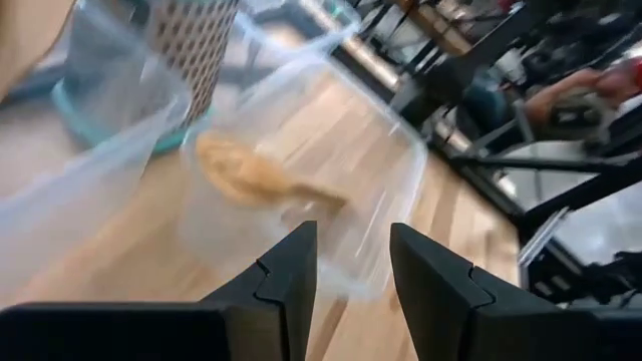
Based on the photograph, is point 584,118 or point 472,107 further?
point 472,107

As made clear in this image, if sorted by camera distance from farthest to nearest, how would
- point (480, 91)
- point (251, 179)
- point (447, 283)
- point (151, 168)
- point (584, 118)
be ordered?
point (480, 91) → point (584, 118) → point (151, 168) → point (251, 179) → point (447, 283)

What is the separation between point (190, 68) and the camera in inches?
11.90

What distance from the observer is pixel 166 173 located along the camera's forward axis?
365mm

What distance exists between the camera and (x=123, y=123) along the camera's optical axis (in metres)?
0.32

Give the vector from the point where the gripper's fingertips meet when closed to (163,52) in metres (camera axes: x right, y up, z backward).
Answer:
(-0.144, 0.128, -0.159)

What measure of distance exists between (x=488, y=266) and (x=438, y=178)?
0.20 meters

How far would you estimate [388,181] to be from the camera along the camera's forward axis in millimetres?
590

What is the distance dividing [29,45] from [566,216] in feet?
2.90

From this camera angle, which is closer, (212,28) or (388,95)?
(212,28)

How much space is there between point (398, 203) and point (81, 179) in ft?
1.57

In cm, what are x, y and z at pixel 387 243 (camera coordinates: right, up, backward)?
(10.0, -9.2, -50.1)

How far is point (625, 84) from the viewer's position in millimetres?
1572

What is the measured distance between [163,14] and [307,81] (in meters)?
0.40

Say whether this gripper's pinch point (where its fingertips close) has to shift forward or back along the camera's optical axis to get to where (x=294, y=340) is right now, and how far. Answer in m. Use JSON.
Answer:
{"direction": "back", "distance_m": 0.035}

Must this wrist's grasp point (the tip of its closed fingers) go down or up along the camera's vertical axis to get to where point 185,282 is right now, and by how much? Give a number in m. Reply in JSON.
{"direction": "down", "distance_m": 0.077}

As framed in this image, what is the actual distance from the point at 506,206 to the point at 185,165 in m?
0.72

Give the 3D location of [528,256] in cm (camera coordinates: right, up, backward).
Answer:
(44.2, -15.7, -69.4)

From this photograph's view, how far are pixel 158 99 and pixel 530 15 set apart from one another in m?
0.63

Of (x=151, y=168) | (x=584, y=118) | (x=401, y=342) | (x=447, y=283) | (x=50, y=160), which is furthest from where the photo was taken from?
(x=584, y=118)

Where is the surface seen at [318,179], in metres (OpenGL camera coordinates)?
(-0.007, 0.005, -0.496)

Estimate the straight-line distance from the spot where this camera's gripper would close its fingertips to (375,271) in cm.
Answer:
36.8

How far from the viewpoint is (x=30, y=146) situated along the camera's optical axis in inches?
11.90

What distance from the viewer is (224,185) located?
197mm

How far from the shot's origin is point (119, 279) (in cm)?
28.6

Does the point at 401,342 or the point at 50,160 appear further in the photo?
the point at 401,342

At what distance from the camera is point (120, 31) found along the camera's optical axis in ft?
0.84
